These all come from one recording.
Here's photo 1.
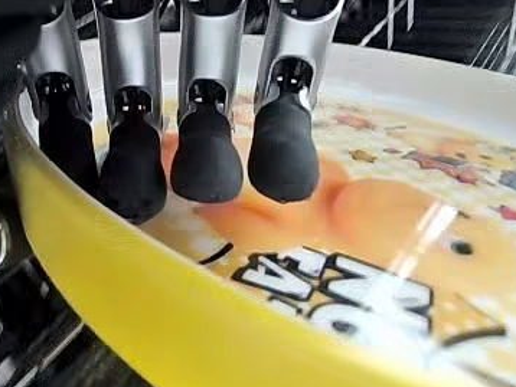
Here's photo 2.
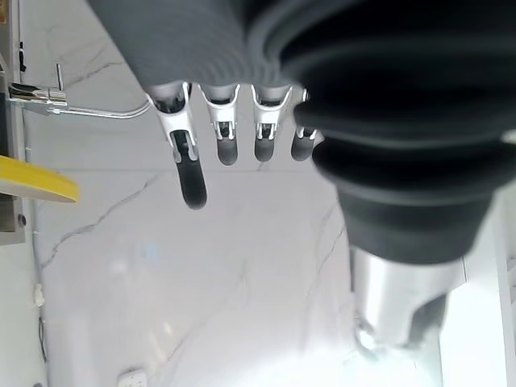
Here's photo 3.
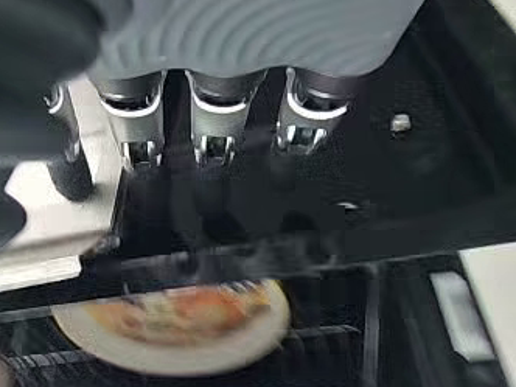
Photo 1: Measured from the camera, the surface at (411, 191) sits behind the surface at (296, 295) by two inches.
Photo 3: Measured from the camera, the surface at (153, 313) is fifteen inches away.
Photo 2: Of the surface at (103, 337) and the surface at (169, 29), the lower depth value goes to the surface at (169, 29).
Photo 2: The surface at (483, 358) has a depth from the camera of thirty-one inches.
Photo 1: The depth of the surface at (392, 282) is five inches.
